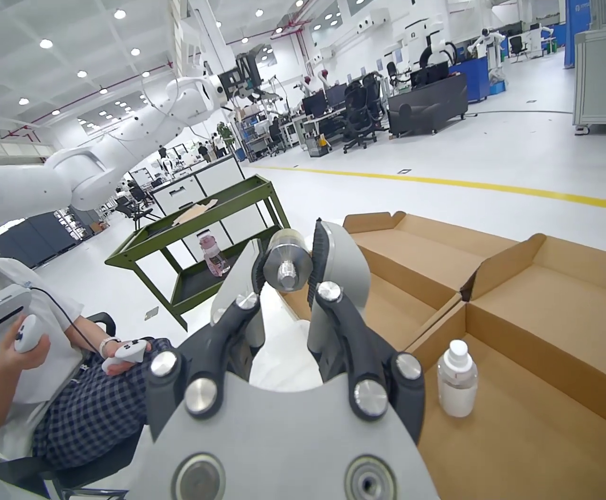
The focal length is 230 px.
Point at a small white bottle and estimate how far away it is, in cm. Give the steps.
Pixel: (457, 385)
Endpoints: (437, 378), (477, 378)
Size in pixels = 477 - 437 = 40 px
Real size ≈ 3.9 cm
Depth = focal length × real size / size in pixels = 230 × 3.9 / 40 = 22.4 cm
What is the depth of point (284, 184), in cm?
389.9
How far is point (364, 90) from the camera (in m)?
3.921
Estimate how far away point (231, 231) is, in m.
2.180
